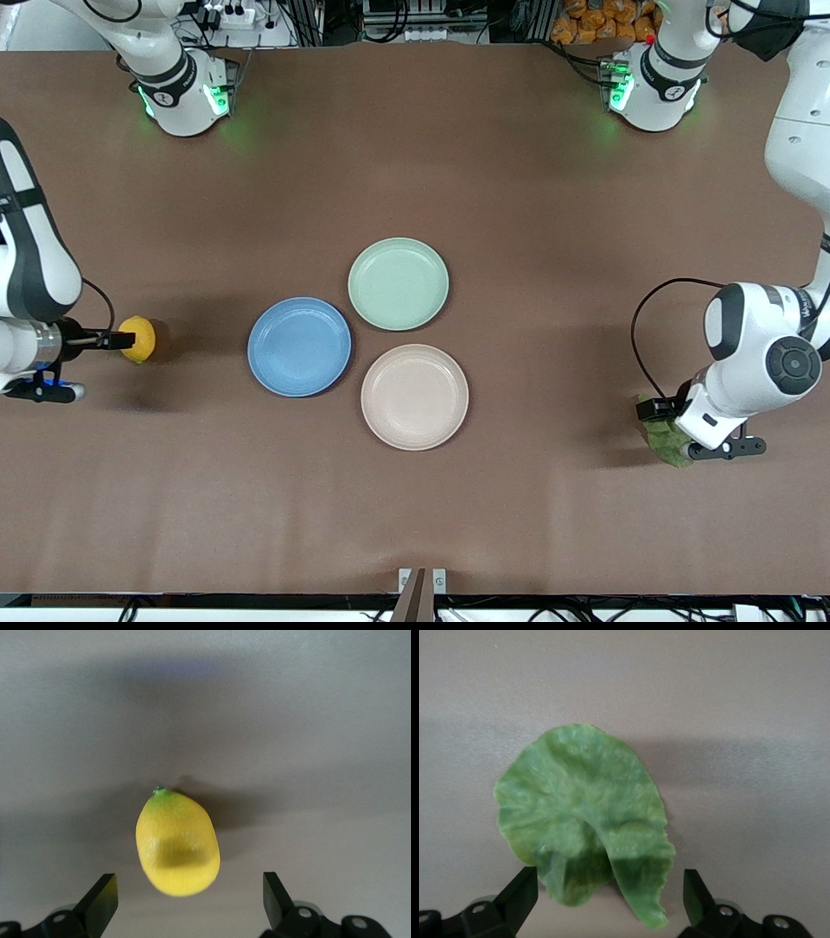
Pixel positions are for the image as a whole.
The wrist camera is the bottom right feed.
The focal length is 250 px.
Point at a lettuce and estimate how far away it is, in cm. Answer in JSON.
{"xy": [582, 823], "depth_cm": 16.1}
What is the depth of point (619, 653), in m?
0.15
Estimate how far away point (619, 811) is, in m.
0.16
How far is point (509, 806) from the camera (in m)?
0.16
